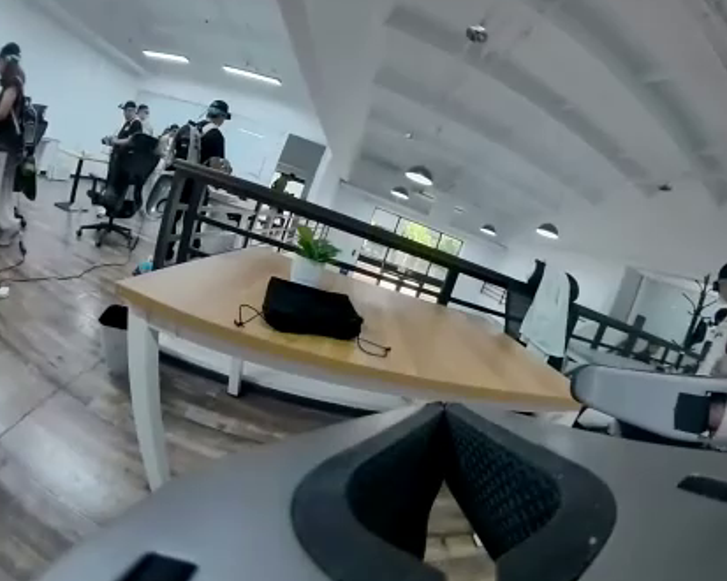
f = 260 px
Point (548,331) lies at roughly 1091 mm from the camera.
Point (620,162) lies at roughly 2900 mm from the camera.
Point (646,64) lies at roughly 1173 mm from the camera.
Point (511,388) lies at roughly 554 mm from the camera.
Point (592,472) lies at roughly 39 mm from the camera.
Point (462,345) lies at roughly 779 mm from the camera.
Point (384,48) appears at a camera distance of 3098 mm.
